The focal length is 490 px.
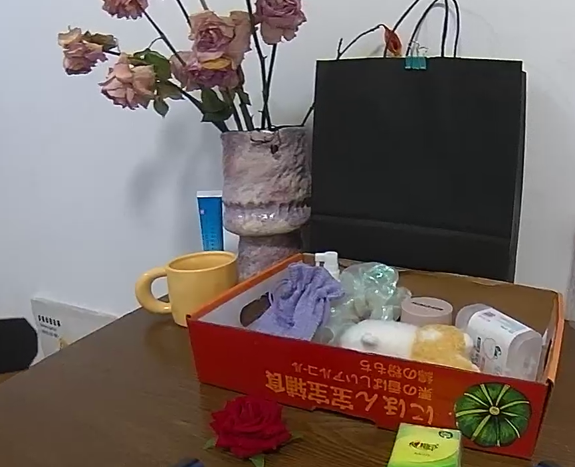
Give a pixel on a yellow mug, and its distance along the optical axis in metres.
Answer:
(195, 287), 0.604 metres

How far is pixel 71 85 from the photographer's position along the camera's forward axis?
3.394 ft

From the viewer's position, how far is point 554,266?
0.59 m

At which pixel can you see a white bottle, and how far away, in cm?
[496, 337], 40.8 cm

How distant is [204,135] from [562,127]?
1.885 ft

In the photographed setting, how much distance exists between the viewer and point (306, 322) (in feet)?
1.52

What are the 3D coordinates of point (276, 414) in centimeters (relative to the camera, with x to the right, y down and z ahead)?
(-1.1, 13.9, 36.7)

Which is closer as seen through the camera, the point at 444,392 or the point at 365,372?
the point at 444,392

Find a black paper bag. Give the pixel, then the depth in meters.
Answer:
[416, 161], 0.549 meters

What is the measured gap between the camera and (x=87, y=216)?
108.3 cm

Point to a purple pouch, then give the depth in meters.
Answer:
[301, 300], 0.491 meters

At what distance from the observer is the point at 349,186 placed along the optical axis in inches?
23.63

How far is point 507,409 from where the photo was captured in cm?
31.5

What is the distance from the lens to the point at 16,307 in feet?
4.55

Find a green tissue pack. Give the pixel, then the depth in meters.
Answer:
(423, 461), 0.304 meters

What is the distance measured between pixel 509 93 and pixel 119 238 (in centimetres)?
82.8

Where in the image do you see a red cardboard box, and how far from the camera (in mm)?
(304, 383), 404 mm

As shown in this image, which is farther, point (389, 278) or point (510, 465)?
point (389, 278)

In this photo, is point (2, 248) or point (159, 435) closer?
point (159, 435)

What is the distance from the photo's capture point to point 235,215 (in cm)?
69.4

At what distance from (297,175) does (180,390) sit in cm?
33.8

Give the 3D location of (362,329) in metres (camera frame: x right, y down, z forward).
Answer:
(0.067, 0.086, 0.434)

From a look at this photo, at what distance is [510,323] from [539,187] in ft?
0.84
